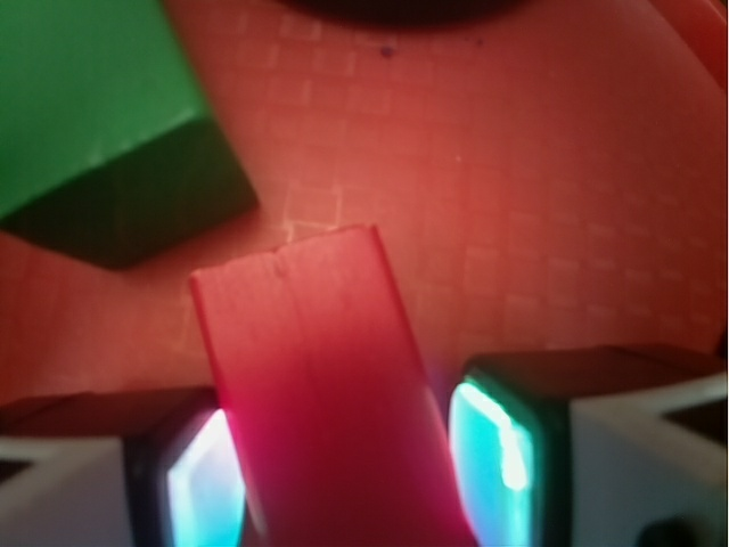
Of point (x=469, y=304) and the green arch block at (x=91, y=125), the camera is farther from point (x=469, y=304).
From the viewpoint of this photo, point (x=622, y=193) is 0.07 m away.
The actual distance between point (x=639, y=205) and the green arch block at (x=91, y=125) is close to 0.09 m.
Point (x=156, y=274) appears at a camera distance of 0.07 m.
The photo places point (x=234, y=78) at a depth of 0.07 m.
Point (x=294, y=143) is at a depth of 0.07 m.
